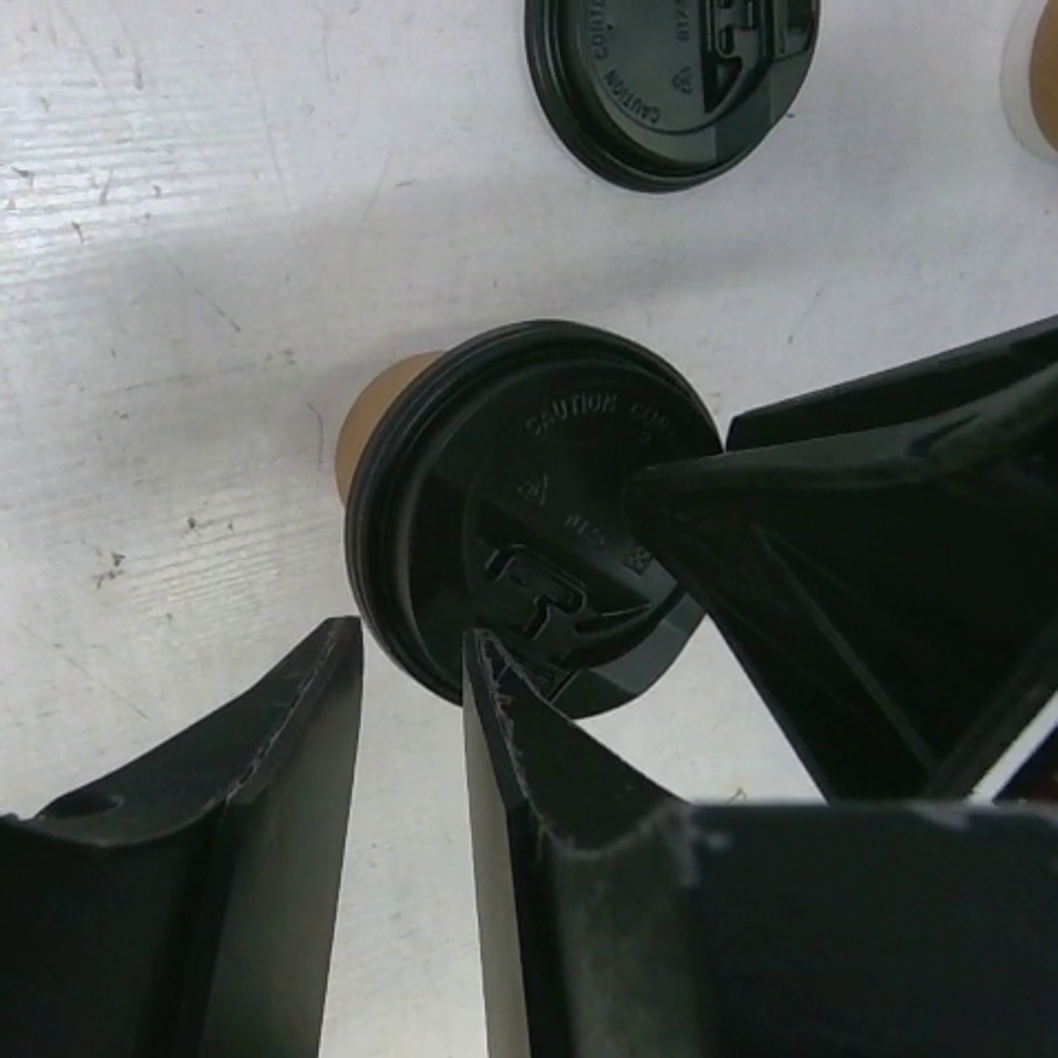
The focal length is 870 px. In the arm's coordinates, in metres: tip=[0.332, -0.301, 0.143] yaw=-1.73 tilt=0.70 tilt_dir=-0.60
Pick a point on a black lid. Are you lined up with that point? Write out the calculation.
Black lid: pixel (660, 89)
Where the gripper would land if lowered straight down: (364, 587)
Offset right in the picture ≈ 0.109 m
Offset up in the picture ≈ 0.116 m
Picture right, in the arm's axes = (cos(yaw), sin(yaw)) = (cos(-1.73), sin(-1.73)) = (-0.159, -0.987)
Picture up, in the arm's axes = (-sin(yaw), cos(yaw)) = (0.987, -0.159)
Move = offset right × picture right + offset up × picture up = 0.109 × (-0.159, -0.987) + 0.116 × (0.987, -0.159) = (0.097, -0.126) m
New position = tip + move = (0.332, -0.301) + (0.097, -0.126) = (0.429, -0.427) m
Length of the move = √(0.097² + (-0.126)²) = 0.159 m
Lined up (within 0.02 m)? 0.159 ≥ 0.02, so no
